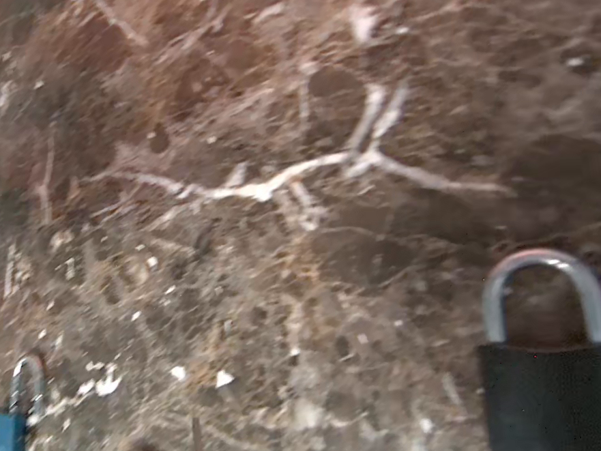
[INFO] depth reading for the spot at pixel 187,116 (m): 0.23
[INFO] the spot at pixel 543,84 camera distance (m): 0.15
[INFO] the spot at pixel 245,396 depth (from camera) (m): 0.19
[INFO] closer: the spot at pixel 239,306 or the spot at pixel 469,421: spot at pixel 469,421
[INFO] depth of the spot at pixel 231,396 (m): 0.19
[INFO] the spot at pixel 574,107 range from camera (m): 0.14
